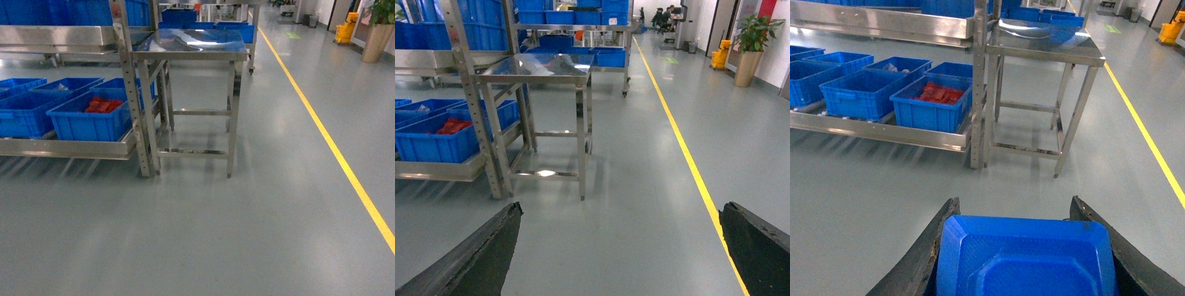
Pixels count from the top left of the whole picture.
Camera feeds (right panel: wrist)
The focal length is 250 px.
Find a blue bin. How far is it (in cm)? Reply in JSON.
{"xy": [1027, 262], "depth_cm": 6.2}
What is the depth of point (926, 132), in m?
1.302
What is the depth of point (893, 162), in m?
1.627
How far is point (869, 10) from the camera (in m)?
0.961
